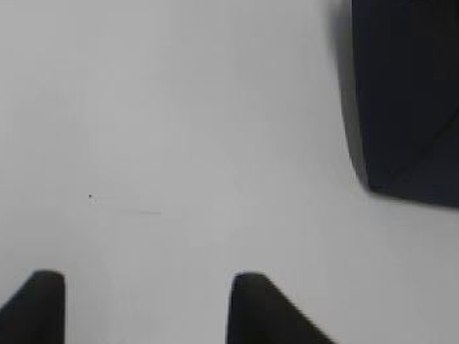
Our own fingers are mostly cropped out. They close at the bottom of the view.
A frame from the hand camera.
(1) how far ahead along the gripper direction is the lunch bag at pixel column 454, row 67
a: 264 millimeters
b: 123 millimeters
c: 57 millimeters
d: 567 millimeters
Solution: a
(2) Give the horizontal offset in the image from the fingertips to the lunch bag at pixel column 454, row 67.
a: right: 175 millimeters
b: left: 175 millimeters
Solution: a
